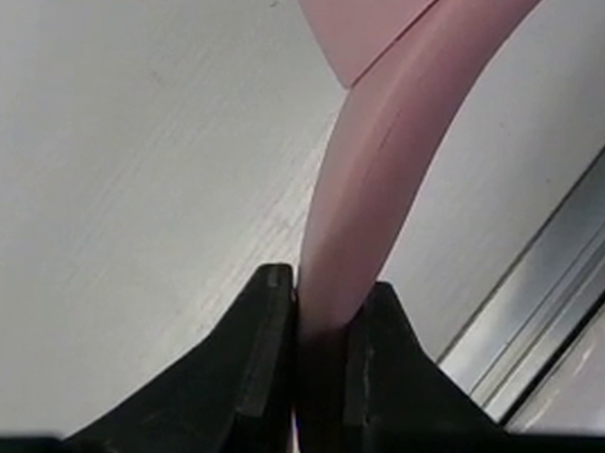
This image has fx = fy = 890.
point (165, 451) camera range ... 7.9 cm
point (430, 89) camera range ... 10.8 cm
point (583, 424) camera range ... 39.1 cm
